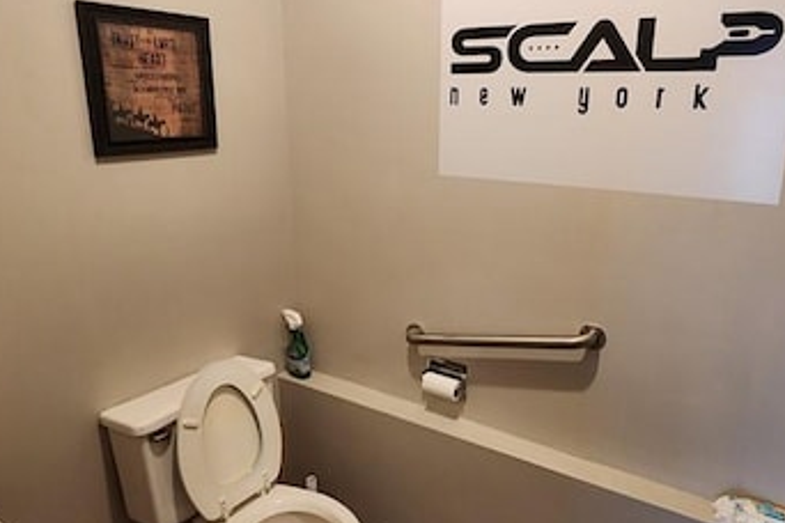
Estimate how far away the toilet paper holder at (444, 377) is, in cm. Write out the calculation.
Opposite edges: (420, 380), (467, 380)
Actual size ≈ 14.6 cm
Size in pixels = 467 - 420 = 47 px
Focal length ≈ 590 px
Distance = focal length * actual size / size in pixels = 590 * 14.6 / 47 = 183.3 cm
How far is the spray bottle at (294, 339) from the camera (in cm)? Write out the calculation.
Opposite edges: (294, 309), (299, 378)
Actual size ≈ 25.0 cm
Size in pixels = sqrt((299 - 294)^2 + (378 - 309)^2) = 69 px
Distance = focal length * actual size / size in pixels = 590 * 25.0 / 69 = 213.8 cm
